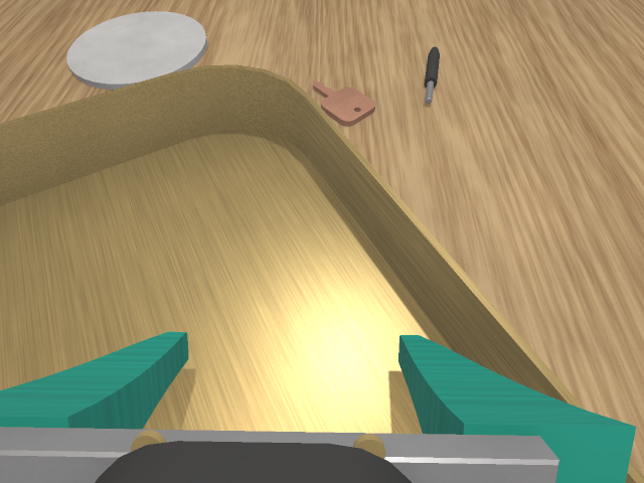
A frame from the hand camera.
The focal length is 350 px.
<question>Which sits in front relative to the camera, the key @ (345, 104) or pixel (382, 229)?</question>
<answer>pixel (382, 229)</answer>
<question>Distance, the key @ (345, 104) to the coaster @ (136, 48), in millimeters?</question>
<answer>about 155 mm</answer>
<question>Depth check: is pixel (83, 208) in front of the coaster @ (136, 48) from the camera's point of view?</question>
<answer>yes</answer>
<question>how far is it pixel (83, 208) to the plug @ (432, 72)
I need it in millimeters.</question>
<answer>about 208 mm</answer>
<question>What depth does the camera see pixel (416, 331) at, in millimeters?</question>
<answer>about 132 mm</answer>
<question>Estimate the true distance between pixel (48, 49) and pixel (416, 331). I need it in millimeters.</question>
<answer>about 309 mm</answer>
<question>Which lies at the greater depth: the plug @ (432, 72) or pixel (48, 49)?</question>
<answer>pixel (48, 49)</answer>
